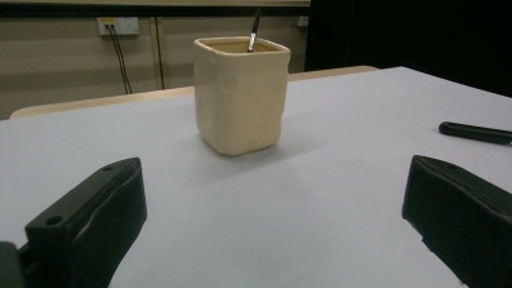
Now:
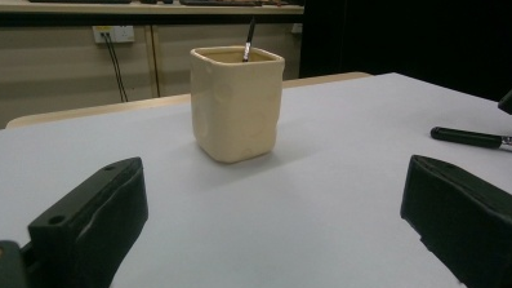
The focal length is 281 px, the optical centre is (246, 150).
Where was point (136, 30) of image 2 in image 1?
[140, 22]
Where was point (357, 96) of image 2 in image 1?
[364, 90]
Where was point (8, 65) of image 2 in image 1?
[13, 56]
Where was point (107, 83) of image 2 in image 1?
[111, 75]
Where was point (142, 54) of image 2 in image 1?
[147, 47]
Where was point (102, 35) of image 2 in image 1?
[106, 27]
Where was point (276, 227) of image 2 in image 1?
[280, 221]
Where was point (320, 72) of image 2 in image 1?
[326, 66]
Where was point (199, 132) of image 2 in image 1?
[202, 124]
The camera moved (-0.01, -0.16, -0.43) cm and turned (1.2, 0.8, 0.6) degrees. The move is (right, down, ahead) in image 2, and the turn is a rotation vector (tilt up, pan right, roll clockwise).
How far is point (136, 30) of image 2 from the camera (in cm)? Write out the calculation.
In image 1: (140, 22)
Lens distortion: small
Corrected for the turn = (140, 22) rotated by (-1.2, -0.8, -0.6) degrees = (135, 30)
Shift in x = 135 - 136 = -1 px, too small to triangulate
Depth: about 133.4 cm
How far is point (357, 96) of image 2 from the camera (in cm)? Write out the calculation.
In image 1: (364, 90)
Lens distortion: small
Corrected for the turn = (364, 90) rotated by (-1.2, -0.8, -0.6) degrees = (358, 95)
Shift in x = 358 - 357 = 1 px, too small to triangulate
Depth: about 53.3 cm
